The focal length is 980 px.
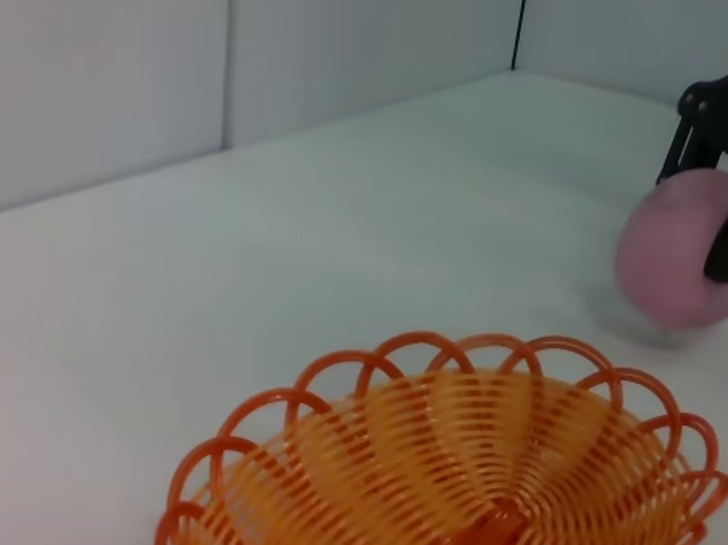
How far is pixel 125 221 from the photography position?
49.3 centimetres

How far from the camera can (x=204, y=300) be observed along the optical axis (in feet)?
1.40

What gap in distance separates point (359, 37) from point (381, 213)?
0.18m

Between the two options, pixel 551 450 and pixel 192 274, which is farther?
pixel 192 274

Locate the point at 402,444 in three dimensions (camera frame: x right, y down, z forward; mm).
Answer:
(12, 54, 308)

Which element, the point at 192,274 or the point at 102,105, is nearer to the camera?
the point at 192,274

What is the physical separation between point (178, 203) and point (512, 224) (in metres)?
0.18

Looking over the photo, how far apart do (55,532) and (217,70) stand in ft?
1.10

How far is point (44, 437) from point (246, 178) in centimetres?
25.9

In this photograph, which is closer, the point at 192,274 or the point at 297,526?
the point at 297,526

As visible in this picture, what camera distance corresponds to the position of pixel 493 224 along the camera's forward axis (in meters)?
0.53

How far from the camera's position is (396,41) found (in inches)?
27.44

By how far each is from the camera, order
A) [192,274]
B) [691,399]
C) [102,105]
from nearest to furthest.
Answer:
[691,399] < [192,274] < [102,105]

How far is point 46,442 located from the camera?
1.077ft

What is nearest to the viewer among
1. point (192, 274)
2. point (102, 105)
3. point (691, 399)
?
point (691, 399)

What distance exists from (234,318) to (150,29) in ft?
0.62

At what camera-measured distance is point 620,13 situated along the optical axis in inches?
31.24

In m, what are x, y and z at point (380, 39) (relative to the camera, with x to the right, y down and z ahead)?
(0.011, -0.162, 0.680)

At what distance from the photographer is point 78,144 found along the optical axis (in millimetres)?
511

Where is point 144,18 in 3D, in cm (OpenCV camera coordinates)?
(-11.3, -13.2, 51.4)

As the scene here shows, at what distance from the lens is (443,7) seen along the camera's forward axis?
2.392ft

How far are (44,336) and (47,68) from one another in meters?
0.15

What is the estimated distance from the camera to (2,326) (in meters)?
0.39
